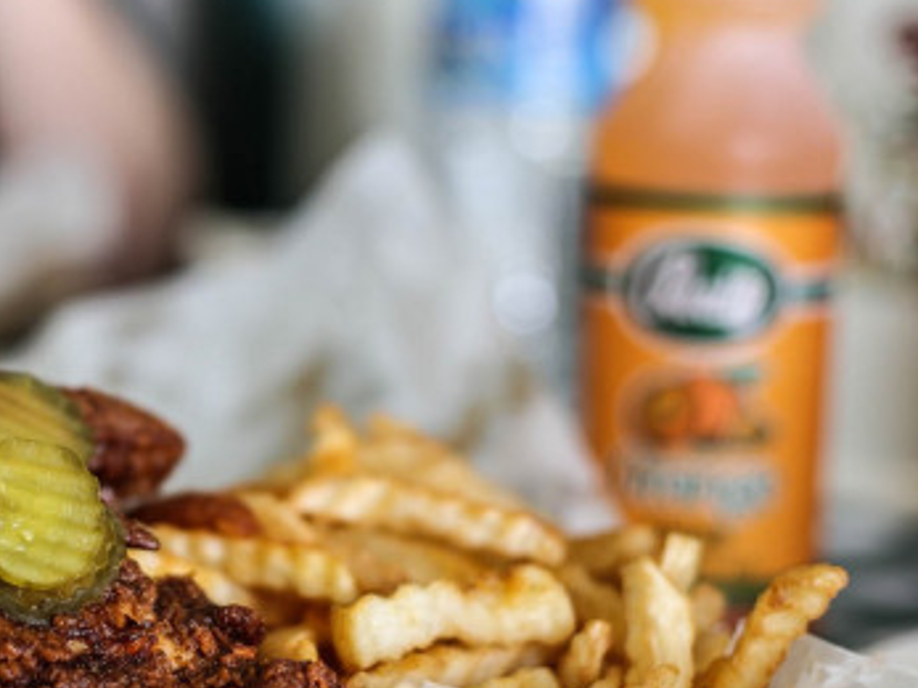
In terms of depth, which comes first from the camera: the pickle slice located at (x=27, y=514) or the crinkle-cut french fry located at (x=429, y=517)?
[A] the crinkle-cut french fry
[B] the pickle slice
[B]
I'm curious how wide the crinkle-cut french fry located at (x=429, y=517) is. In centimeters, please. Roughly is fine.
1 cm.
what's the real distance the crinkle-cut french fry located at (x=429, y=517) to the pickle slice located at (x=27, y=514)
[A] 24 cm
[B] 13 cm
[B]
